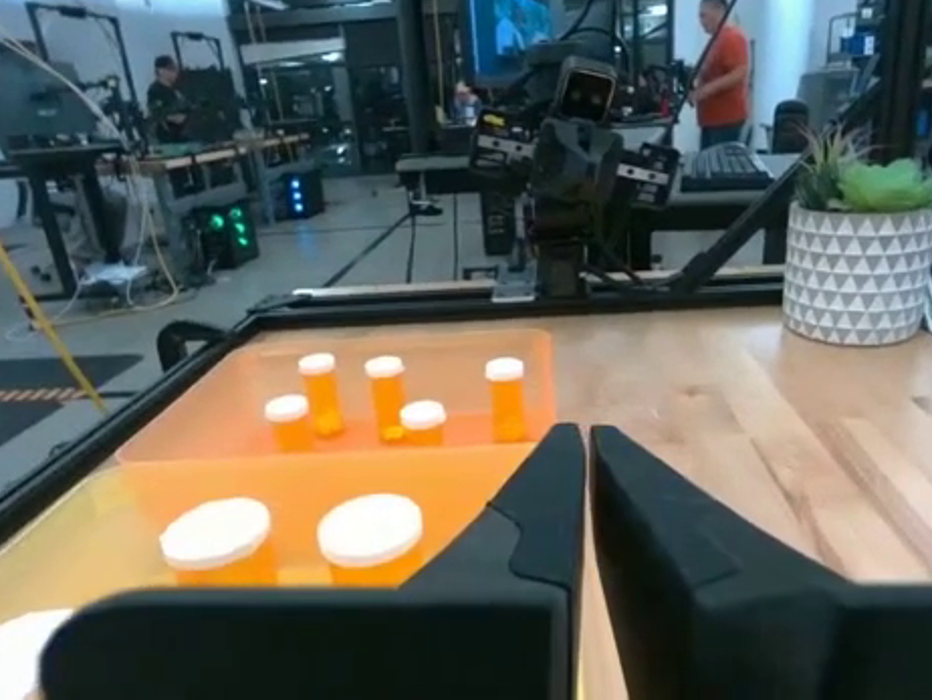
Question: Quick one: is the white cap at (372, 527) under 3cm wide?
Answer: No.

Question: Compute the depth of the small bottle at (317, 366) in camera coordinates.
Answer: Approximately 48.9cm.

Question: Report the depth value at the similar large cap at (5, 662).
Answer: Approximately 22.1cm.

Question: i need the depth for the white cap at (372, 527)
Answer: Approximately 28.3cm.

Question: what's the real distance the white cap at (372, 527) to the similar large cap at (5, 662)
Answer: Approximately 13.1cm.

